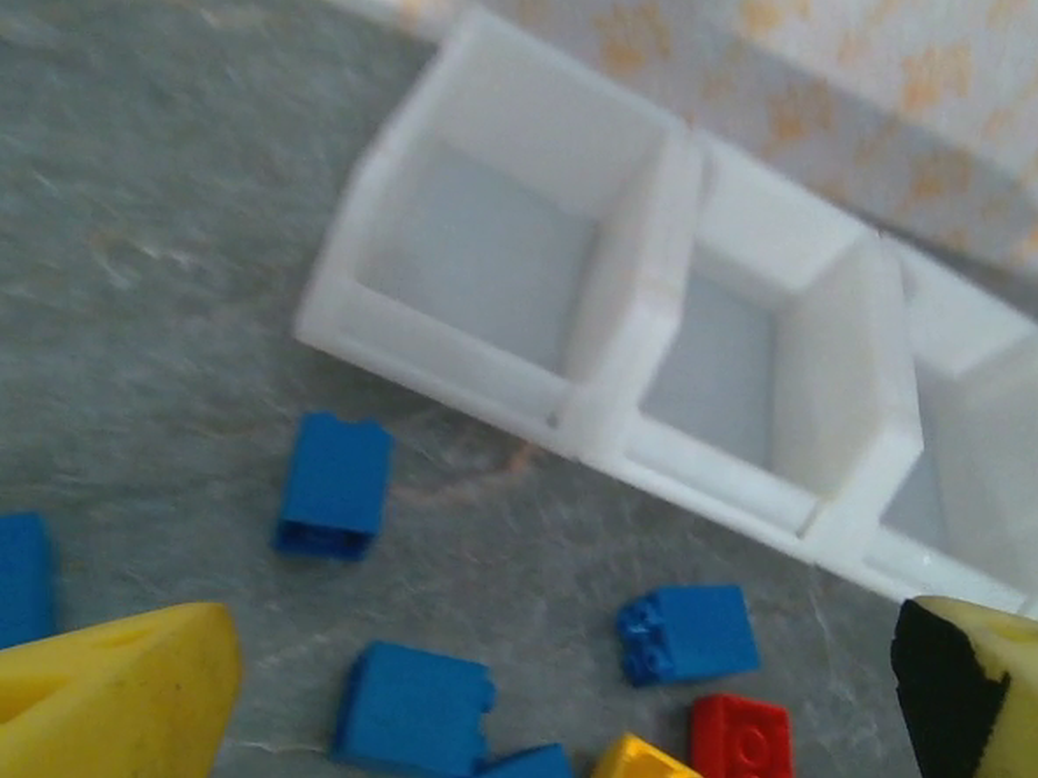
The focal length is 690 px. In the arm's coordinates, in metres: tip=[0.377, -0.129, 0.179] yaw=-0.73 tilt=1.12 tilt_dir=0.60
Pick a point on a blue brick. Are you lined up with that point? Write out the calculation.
Blue brick: pixel (414, 707)
Going straight down, the gripper lands at: (355, 749)
Gap right in the image ≈ 0.016 m
Gap up in the image ≈ 0.013 m
Image right, in the arm's axes = (cos(yaw), sin(yaw)) = (cos(-0.73), sin(-0.73)) = (0.745, -0.667)
Image up, in the arm's axes = (-sin(yaw), cos(yaw)) = (0.667, 0.745)
Move = gap right * image right + gap up * image up = 0.016 * (0.745, -0.667) + 0.013 * (0.667, 0.745) = (0.021, -0.001) m
Target = tip + move = (0.377, -0.129) + (0.021, -0.001) = (0.398, -0.130) m
Distance to move = sqrt(0.021^2 + (-0.001)^2) = 0.021 m
Lined up (within 0.02 m)? 0.021 >= 0.02, so no
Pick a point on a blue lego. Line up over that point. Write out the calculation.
Blue lego: pixel (684, 633)
Going straight down, the gripper lands at: (355, 749)
Gap right in the image ≈ 0.114 m
Gap up in the image ≈ 0.045 m
Image right, in the arm's axes = (cos(yaw), sin(yaw)) = (cos(-0.73), sin(-0.73)) = (0.745, -0.667)
Image up, in the arm's axes = (-sin(yaw), cos(yaw)) = (0.667, 0.745)
Move = gap right * image right + gap up * image up = 0.114 * (0.745, -0.667) + 0.045 * (0.667, 0.745) = (0.115, -0.043) m
Target = tip + move = (0.377, -0.129) + (0.115, -0.043) = (0.492, -0.172) m
Distance to move = sqrt(0.115^2 + (-0.043)^2) = 0.123 m
Lined up already (within 0.02 m)? 0.123 >= 0.02, so no
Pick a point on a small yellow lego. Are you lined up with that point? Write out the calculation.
Small yellow lego: pixel (633, 771)
Going straight down, the gripper lands at: (355, 749)
Gap right in the image ≈ 0.096 m
Gap up in the image ≈ 0.000 m
Image right, in the arm's axes = (cos(yaw), sin(yaw)) = (cos(-0.73), sin(-0.73)) = (0.745, -0.667)
Image up, in the arm's axes = (-sin(yaw), cos(yaw)) = (0.667, 0.745)
Move = gap right * image right + gap up * image up = 0.096 * (0.745, -0.667) + 0.000 * (0.667, 0.745) = (0.072, -0.064) m
Target = tip + move = (0.377, -0.129) + (0.072, -0.064) = (0.449, -0.193) m
Distance to move = sqrt(0.072^2 + (-0.064)^2) = 0.096 m
Lined up (within 0.02 m)? 0.096 >= 0.02, so no
